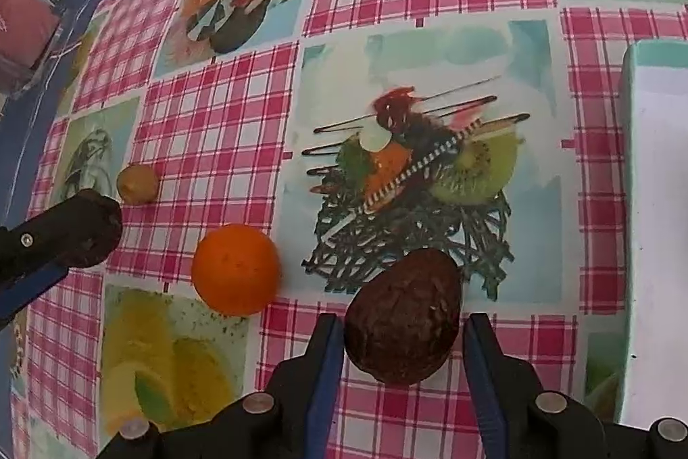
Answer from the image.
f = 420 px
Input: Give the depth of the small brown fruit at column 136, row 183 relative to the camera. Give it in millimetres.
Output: approx. 188 millimeters
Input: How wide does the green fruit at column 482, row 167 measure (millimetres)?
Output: approx. 21 millimeters
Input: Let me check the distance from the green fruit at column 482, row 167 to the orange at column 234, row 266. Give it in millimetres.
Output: approx. 98 millimeters
